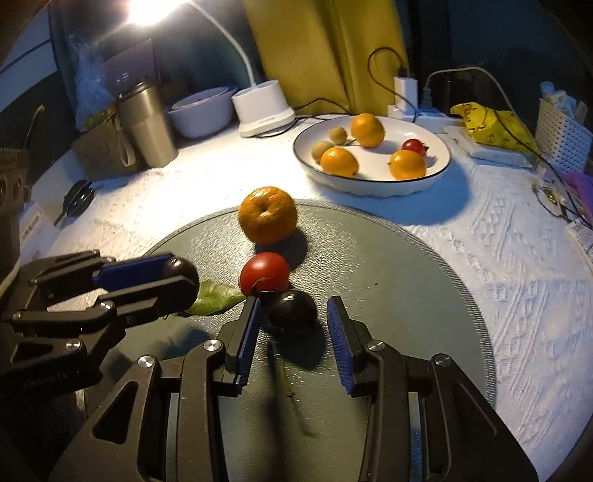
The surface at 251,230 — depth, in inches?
6.2 in
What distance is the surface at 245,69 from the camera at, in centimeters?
32.4 cm
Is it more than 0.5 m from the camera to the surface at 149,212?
nope
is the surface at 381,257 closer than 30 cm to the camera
yep
